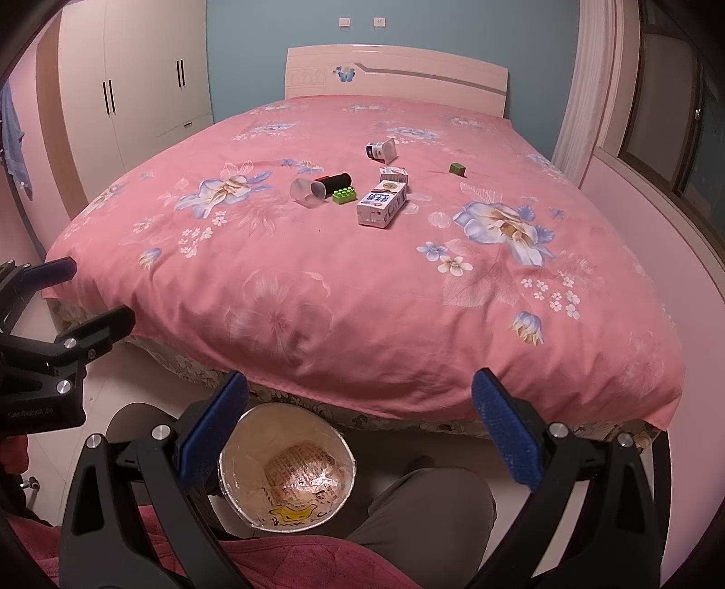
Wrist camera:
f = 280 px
Is the pink floral bed near [363, 295] less than 46 centimetres from the camera? Write 1 for yes and 0 for no. 1
Which of the green toy brick near [345, 195] and the milk carton near [382, 205] is at the greater distance from the camera? the green toy brick
Where along the depth axis is the green cube near [456, 169], counting from the camera? approximately 62.1 centimetres
Between the lined trash bin near [287, 467] and the small white box near [393, 175], how far is it? approximately 75.3 centimetres
